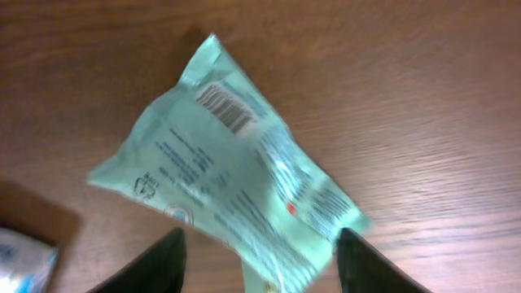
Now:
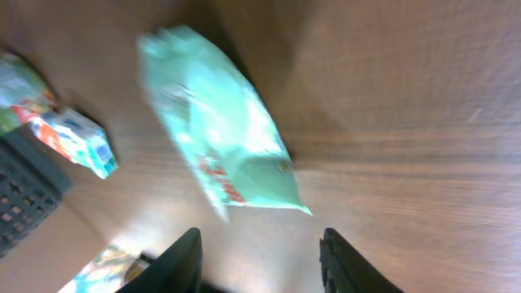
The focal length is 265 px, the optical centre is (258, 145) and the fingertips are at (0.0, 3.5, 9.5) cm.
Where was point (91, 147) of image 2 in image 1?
[26, 289]
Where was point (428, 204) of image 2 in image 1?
out of view
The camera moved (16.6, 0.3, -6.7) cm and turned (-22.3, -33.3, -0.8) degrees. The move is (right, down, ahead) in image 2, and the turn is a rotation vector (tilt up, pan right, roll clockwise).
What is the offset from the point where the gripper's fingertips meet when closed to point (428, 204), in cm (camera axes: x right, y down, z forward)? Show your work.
Same point in image 1: out of view, so can't triangulate
Estimated depth: about 12.9 cm
Right of the camera = (x - centre x) * depth / focal length = (428 - 258) * 12.9 / 265 = 8.3 cm
Down from the camera = (y - centre y) * depth / focal length = (204 - 145) * 12.9 / 265 = 2.9 cm
From the fingertips = (right, down, depth) - fingertips = (8.3, 2.9, 12.9) - (0.0, 3.5, 9.5) = (8.3, -0.6, 3.4) cm
If I closed now, would that point be between the fingertips? no
